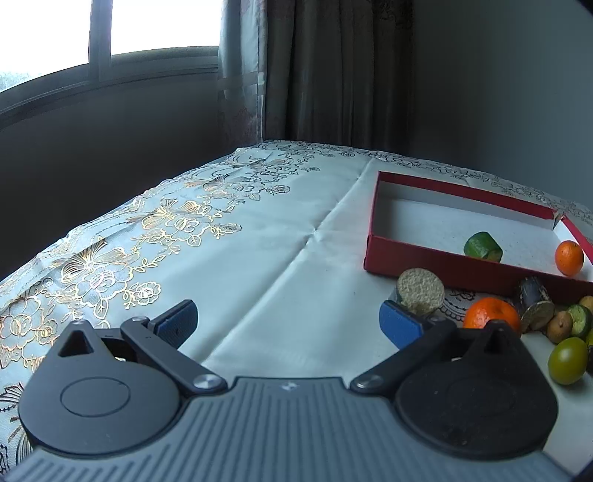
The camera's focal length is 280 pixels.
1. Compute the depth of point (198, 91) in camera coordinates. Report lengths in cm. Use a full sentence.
Measured from the camera, point (198, 91) is 71.2 centimetres away.
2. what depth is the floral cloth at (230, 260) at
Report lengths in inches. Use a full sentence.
Seen from the camera, the floral cloth at (230, 260) lies at a depth of 9.4 inches.
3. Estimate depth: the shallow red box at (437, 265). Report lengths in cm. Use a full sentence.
The distance between the lens and the shallow red box at (437, 265) is 19.4 centimetres.
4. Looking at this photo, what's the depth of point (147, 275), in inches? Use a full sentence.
The range from the camera to point (147, 275) is 8.5 inches.
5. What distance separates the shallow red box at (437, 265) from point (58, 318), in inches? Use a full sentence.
A straight line from the shallow red box at (437, 265) to point (58, 318) would be 12.2 inches long.
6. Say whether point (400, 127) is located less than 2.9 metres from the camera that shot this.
Yes.
